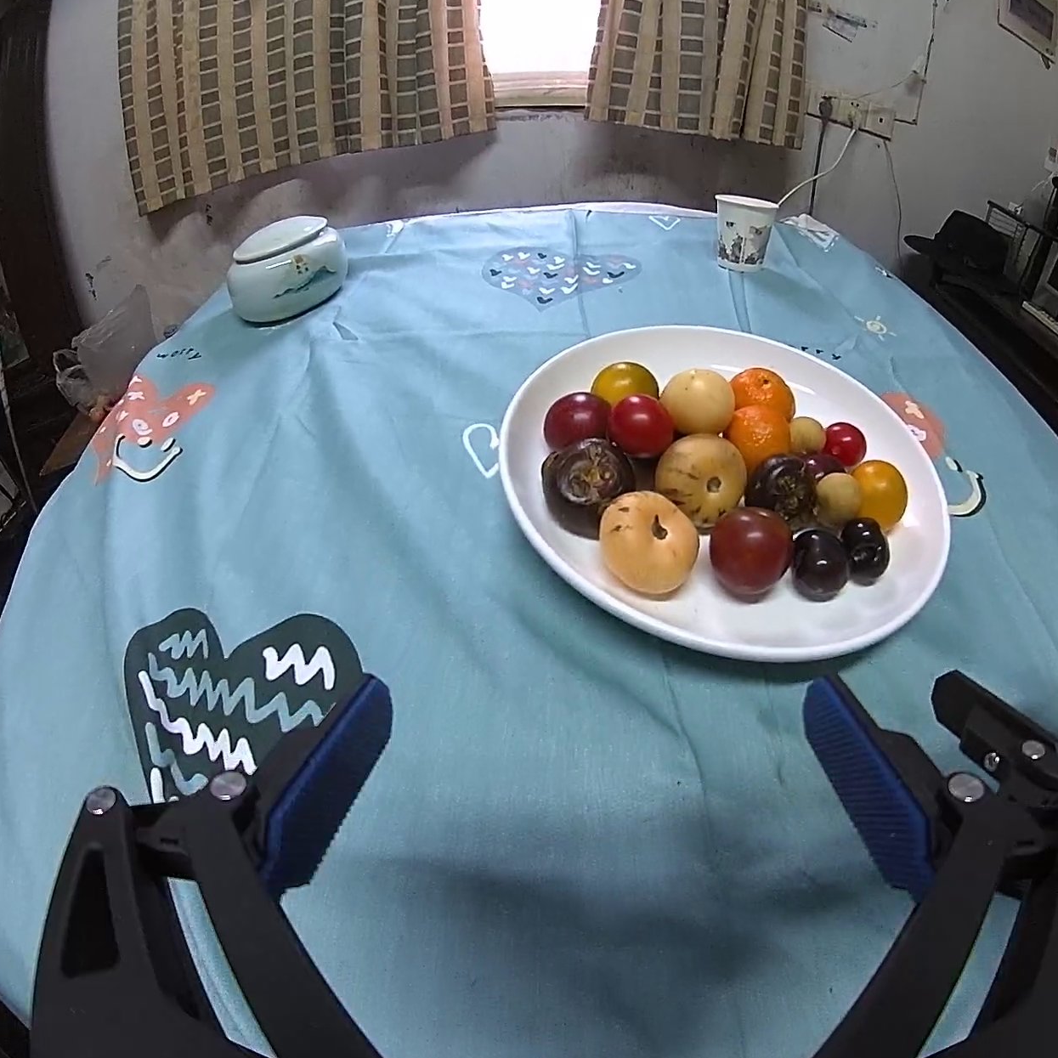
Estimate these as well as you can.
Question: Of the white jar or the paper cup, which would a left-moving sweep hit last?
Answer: the white jar

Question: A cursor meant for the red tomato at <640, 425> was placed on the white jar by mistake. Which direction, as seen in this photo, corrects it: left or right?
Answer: right

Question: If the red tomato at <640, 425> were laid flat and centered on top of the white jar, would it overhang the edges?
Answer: no

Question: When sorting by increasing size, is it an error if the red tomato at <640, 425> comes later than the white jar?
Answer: yes

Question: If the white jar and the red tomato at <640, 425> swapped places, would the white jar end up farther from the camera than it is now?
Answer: no

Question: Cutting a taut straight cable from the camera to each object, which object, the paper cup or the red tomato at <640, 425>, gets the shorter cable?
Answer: the red tomato

